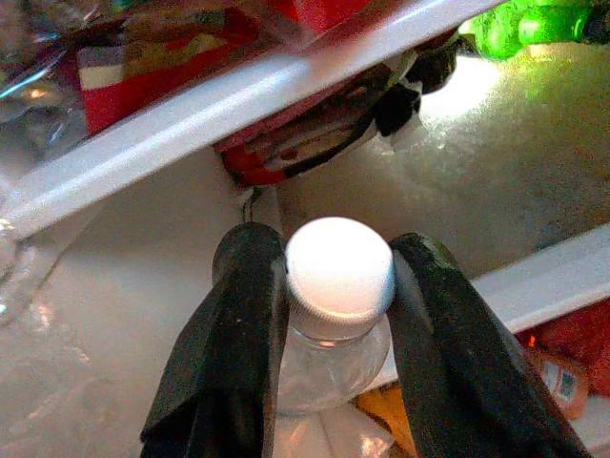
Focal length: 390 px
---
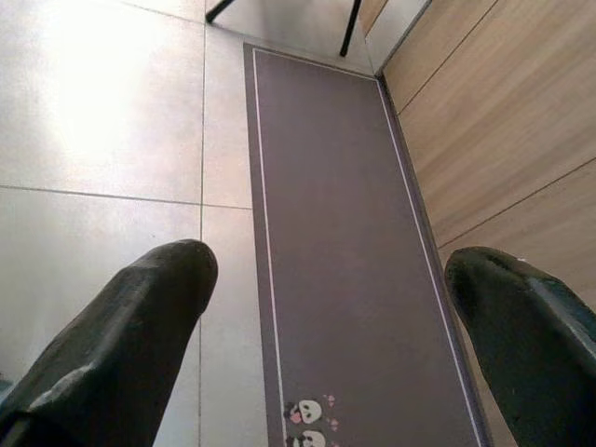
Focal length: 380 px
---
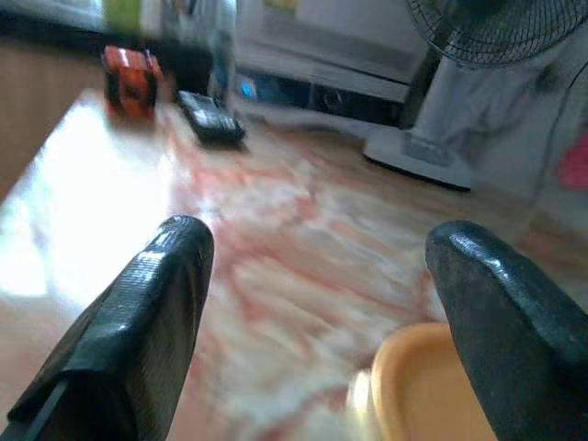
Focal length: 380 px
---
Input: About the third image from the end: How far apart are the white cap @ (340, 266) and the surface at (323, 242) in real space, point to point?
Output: Roughly 0.7 cm.
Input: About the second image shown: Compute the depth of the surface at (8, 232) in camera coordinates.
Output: Roughly 67.1 cm.
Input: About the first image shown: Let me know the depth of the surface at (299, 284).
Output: Roughly 8.6 cm.
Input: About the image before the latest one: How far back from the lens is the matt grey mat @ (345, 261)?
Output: Roughly 92.2 cm.
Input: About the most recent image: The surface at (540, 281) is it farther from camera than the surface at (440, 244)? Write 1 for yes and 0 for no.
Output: 0
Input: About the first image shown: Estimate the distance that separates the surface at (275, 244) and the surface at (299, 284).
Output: Roughly 1.1 cm.
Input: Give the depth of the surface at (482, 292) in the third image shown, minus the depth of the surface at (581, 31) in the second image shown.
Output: -66.0 cm.
